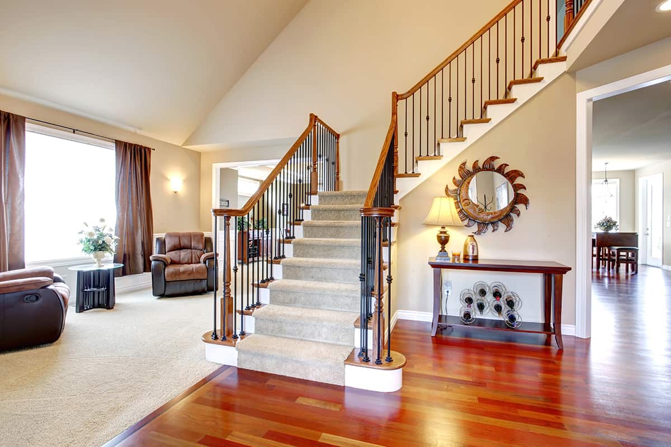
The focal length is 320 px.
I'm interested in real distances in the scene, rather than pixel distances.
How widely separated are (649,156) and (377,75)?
691cm

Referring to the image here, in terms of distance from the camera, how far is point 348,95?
504 cm

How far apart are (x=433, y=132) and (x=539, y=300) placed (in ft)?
8.34

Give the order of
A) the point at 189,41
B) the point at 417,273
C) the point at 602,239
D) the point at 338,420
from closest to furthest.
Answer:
1. the point at 338,420
2. the point at 417,273
3. the point at 189,41
4. the point at 602,239

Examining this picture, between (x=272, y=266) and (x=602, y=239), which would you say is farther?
(x=602, y=239)

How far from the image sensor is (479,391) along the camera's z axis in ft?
7.06

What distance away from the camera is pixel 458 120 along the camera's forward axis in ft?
14.0

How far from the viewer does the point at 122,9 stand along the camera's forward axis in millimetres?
3654

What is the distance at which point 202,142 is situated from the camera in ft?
19.6

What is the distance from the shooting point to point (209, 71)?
5156mm

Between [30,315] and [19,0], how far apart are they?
2976 millimetres

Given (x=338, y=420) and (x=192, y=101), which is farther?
(x=192, y=101)

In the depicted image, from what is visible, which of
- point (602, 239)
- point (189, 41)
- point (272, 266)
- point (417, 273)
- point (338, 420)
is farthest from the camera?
point (602, 239)

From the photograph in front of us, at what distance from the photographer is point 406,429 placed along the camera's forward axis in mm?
1771

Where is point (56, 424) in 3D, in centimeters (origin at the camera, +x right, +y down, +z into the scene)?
(-156, 112, 178)

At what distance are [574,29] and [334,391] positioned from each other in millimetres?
3653

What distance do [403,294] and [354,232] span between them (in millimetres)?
1026

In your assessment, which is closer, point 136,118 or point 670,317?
point 670,317

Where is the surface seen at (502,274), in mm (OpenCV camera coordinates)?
(1803, 553, 3457)

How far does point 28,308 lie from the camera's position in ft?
8.99

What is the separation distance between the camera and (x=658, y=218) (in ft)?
26.1

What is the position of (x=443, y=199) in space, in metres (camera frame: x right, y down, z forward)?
(1.15, -0.25, 3.40)

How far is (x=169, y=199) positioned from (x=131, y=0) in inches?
123
